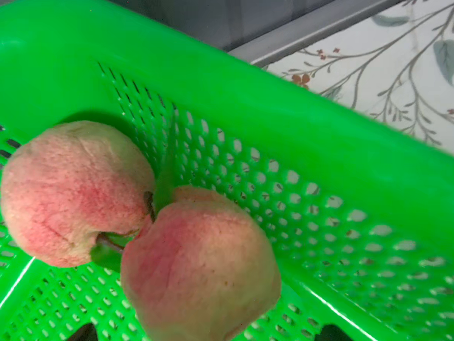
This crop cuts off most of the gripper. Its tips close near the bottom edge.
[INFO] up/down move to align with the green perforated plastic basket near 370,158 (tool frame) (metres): 0.06 up
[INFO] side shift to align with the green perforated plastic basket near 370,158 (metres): 0.04 to the right
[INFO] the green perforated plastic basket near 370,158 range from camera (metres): 0.07
